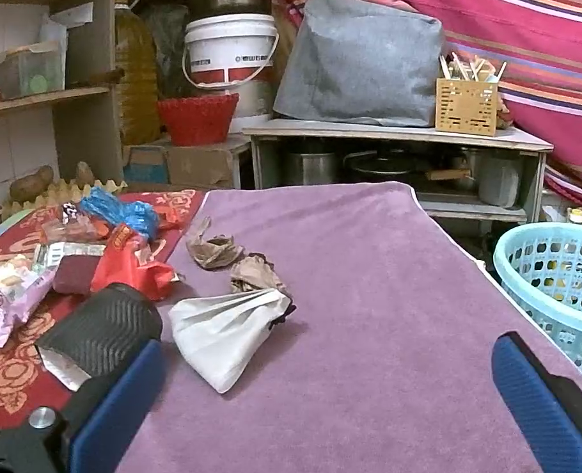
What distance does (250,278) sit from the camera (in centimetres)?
32.5

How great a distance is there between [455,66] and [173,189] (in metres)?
0.780

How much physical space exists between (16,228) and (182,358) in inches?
19.07

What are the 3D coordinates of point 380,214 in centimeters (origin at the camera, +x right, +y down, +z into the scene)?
(12.3, -3.1, 53.1)

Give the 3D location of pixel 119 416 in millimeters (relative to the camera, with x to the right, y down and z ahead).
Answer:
(-42, 43, 82)

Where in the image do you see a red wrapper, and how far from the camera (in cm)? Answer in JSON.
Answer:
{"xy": [127, 267], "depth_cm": 32.7}

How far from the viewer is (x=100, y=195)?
1.558ft

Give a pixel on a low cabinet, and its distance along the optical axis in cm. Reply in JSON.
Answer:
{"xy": [389, 158], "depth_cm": 102.7}

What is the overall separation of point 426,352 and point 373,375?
4.6 centimetres

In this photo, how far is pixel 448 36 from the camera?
1.045 m

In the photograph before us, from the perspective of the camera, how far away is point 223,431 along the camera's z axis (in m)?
0.209

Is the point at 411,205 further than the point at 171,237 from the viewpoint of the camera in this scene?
Yes

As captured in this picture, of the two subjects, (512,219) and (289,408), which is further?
(512,219)

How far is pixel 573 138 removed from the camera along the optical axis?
1026 mm

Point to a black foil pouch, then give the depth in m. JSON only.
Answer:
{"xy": [102, 328], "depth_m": 0.231}

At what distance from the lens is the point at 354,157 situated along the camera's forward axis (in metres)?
1.057

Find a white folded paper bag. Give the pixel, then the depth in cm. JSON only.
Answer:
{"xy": [226, 331], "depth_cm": 26.6}

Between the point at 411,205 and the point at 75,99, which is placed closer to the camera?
the point at 411,205

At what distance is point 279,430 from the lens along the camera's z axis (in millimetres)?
209

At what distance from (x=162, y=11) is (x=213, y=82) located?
1.225ft

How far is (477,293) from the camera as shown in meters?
0.325

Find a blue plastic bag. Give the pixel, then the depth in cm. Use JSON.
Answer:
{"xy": [117, 212], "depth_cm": 47.3}
